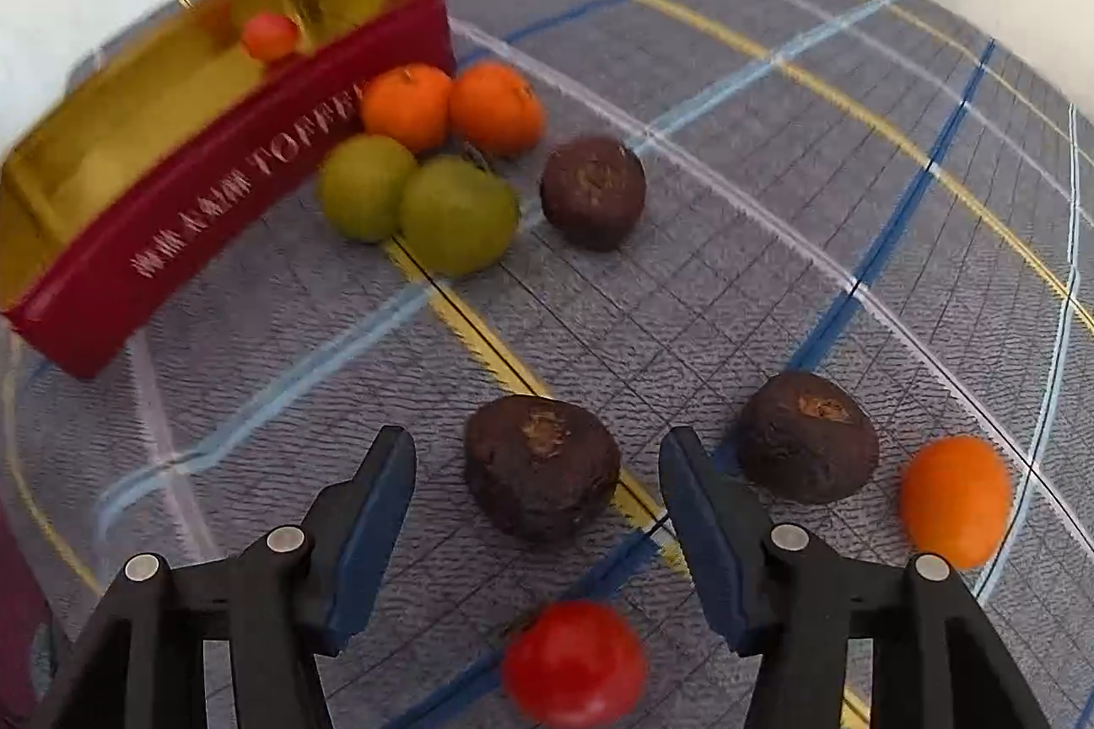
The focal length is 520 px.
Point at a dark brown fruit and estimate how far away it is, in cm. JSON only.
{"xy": [541, 468], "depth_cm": 10.7}
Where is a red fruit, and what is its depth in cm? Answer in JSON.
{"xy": [573, 663], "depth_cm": 8.6}
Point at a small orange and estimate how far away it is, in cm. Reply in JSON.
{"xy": [955, 498], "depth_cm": 9.6}
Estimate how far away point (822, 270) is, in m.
0.166
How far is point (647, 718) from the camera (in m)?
0.096
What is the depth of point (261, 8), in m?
0.273
